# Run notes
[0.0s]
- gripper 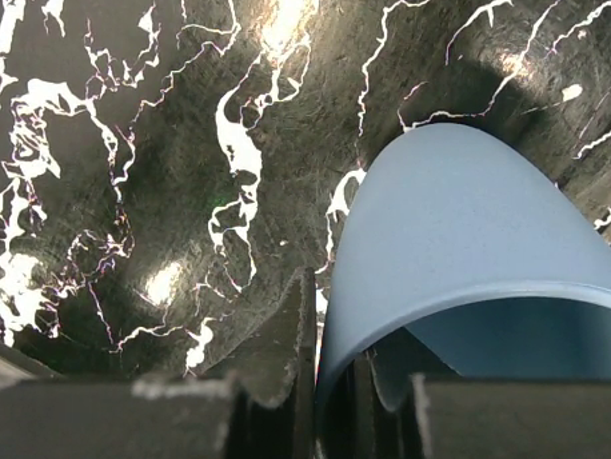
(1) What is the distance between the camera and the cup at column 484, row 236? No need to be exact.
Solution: 93 mm
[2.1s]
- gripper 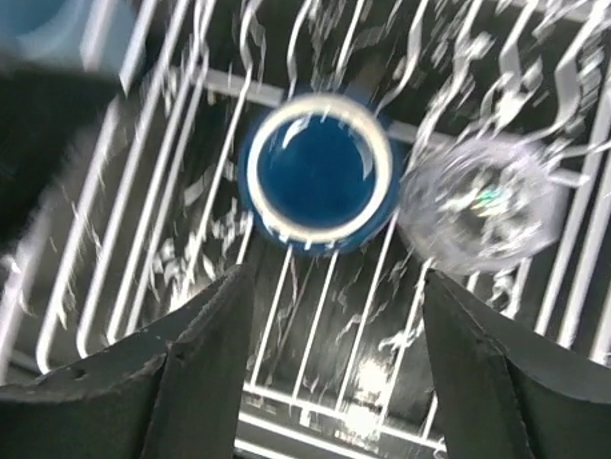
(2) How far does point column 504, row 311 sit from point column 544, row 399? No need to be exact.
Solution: 312 mm
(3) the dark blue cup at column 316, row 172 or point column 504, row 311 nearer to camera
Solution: the dark blue cup at column 316, row 172
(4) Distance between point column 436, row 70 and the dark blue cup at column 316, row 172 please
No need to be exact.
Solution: 156 mm
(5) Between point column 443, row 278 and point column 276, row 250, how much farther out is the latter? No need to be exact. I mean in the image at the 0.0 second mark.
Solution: 139 mm
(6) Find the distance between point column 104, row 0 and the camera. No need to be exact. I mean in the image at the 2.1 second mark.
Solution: 310 mm
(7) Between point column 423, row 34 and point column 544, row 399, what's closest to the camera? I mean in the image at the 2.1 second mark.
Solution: point column 544, row 399
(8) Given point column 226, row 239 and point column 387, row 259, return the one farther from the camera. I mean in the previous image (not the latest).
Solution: point column 226, row 239
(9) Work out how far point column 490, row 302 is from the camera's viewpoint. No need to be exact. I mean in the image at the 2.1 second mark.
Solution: 352 mm
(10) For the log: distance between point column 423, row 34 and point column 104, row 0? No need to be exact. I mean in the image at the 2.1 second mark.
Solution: 208 mm
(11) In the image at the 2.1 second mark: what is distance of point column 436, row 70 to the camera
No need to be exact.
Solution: 359 mm
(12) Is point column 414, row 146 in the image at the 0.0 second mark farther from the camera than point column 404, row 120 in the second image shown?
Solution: no
